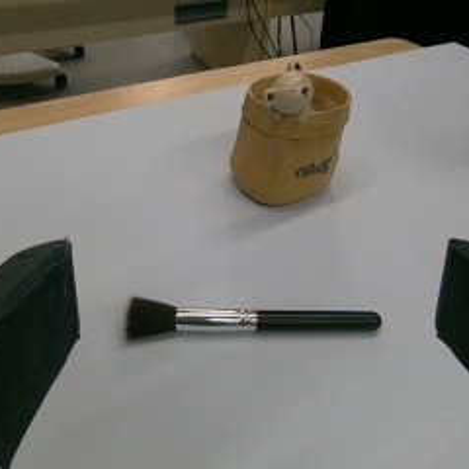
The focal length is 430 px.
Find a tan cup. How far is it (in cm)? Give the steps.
Pixel: (288, 147)
Opposite edges: (270, 206), (306, 72)
Apparent size = √((306 - 270)² + (206 - 72)²) = 139 px
Physical size ≈ 9.9 cm
Distance from the camera = focal length · physical size / apparent size = 430 · 9.9 / 139 = 30.6 cm
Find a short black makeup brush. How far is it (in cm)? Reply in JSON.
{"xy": [253, 319], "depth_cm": 24.1}
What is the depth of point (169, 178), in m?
0.353
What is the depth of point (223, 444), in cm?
19.9
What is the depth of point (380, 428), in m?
0.207
